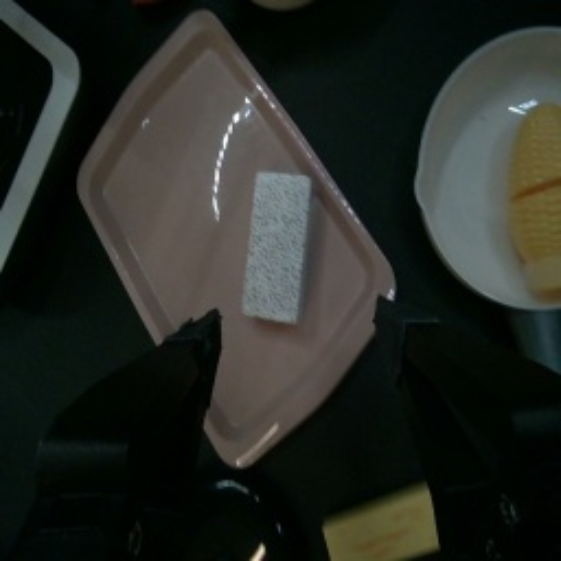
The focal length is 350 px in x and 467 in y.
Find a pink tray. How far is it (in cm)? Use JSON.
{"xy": [167, 185], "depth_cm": 26.3}
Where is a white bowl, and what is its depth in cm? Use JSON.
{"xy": [470, 130], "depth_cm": 21.6}
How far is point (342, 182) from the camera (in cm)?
23.6
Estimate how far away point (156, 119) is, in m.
0.268
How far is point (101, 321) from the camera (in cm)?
26.9
